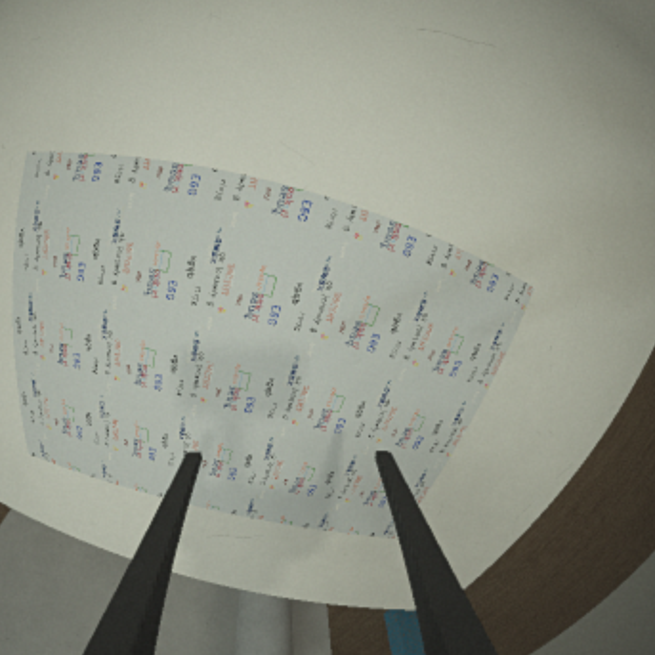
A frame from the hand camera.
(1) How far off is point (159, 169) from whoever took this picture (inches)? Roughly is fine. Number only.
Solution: 6
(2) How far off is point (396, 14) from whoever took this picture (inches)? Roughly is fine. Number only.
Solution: 5
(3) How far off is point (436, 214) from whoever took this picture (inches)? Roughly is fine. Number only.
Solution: 7
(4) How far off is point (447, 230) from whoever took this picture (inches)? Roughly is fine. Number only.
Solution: 7
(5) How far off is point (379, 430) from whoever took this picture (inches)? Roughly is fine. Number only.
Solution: 8
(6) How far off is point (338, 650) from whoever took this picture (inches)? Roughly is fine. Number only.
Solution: 66
